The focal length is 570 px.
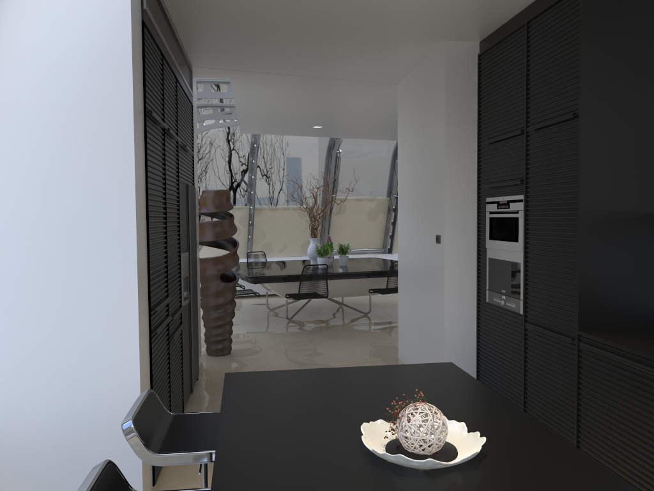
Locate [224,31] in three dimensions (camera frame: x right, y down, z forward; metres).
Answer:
(-0.76, -1.59, 4.22)

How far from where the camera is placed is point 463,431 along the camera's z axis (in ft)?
5.44

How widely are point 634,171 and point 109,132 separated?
112 inches

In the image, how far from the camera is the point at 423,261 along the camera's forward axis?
5.15 meters

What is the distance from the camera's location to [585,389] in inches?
124

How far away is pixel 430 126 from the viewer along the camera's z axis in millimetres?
4888

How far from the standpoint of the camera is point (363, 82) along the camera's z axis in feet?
19.2

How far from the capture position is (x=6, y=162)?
2.68m

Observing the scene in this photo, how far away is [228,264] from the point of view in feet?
20.2

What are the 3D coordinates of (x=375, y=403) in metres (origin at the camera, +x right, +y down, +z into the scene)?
(0.17, 0.56, 2.00)

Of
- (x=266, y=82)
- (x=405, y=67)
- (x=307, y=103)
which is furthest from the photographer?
(x=307, y=103)

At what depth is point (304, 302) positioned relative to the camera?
10.2 meters

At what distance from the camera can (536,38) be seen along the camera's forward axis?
3.64 metres

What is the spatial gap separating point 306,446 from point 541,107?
9.29ft

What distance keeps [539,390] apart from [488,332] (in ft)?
2.67

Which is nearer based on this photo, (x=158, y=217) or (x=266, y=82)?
(x=158, y=217)

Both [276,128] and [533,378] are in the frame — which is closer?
[533,378]

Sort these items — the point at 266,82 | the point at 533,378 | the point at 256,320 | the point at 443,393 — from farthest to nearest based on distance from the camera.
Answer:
1. the point at 256,320
2. the point at 266,82
3. the point at 533,378
4. the point at 443,393

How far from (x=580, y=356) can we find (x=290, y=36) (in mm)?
3034

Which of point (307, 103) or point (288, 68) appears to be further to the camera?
point (307, 103)

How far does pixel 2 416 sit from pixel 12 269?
0.71 meters

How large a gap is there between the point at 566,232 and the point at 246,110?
4.97 metres

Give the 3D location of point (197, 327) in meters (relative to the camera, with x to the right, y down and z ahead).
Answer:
(-1.20, 0.75, 5.24)
